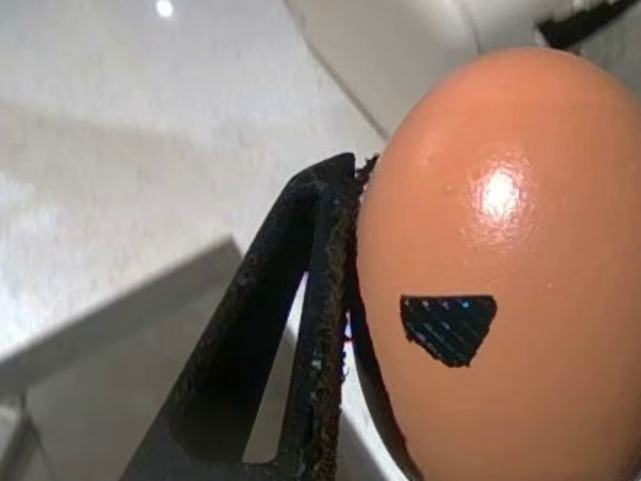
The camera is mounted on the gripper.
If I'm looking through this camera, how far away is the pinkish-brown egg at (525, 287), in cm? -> roughly 8.9 cm
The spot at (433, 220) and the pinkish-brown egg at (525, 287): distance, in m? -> roughly 0.011 m
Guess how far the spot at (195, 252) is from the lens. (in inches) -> roughly 21.2 in
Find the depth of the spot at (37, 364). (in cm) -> roughly 53.6 cm
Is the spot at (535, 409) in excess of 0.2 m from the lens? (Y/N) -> N
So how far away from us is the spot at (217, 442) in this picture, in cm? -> roughly 8.1 cm
